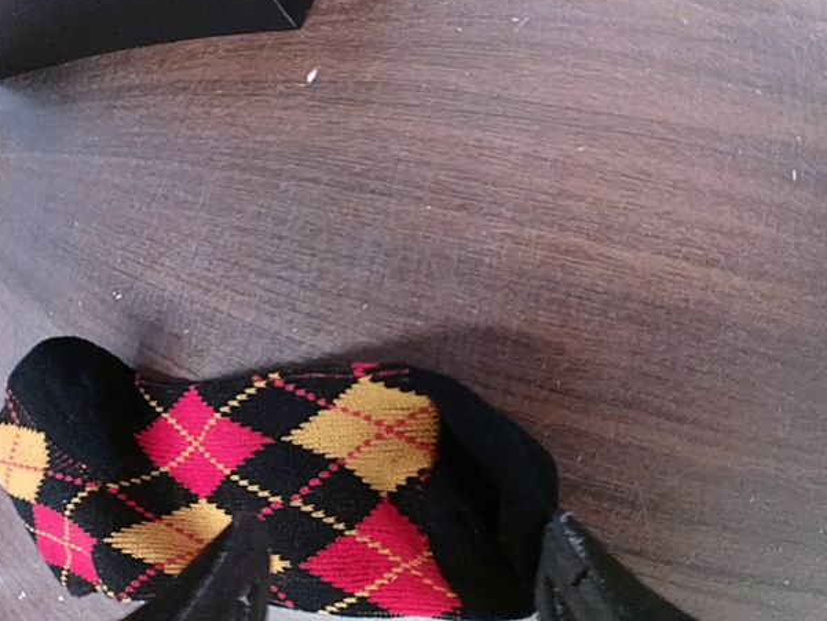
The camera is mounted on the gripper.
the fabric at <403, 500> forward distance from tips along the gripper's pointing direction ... 0.6 inches
